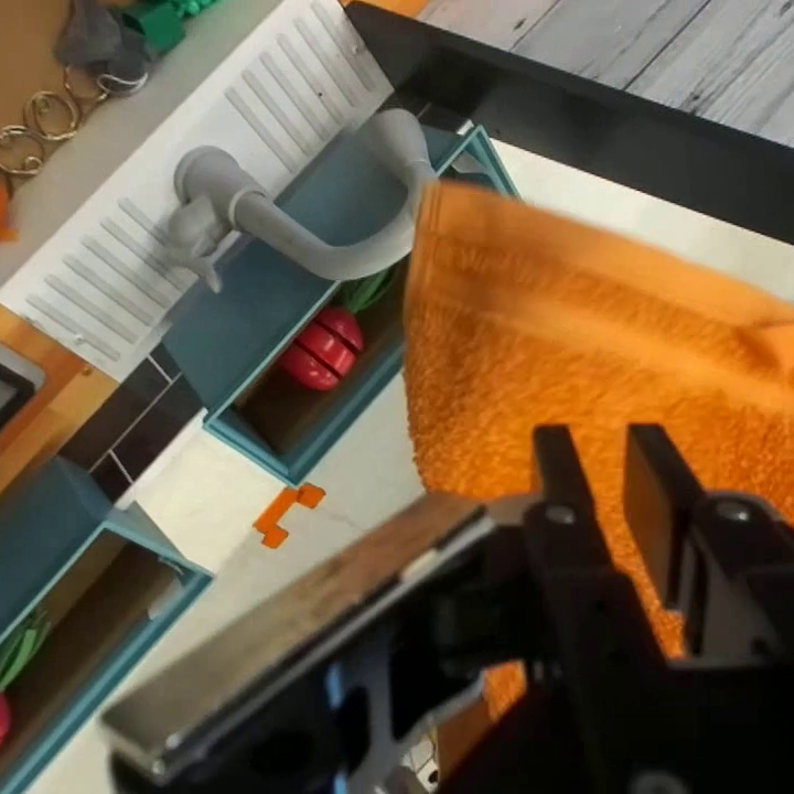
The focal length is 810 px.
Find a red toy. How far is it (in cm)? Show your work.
Position in the image: (318, 360)
Endpoints: (298, 382), (353, 317)
Size in pixels = √((353 − 298)² + (382 − 317)²) = 85 px
Real size ≈ 6.1 cm
Depth = focal length × real size / size in pixels = 810 × 6.1 / 85 = 58.1 cm
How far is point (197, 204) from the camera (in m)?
0.576
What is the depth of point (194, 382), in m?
0.547
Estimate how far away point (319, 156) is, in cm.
63.6
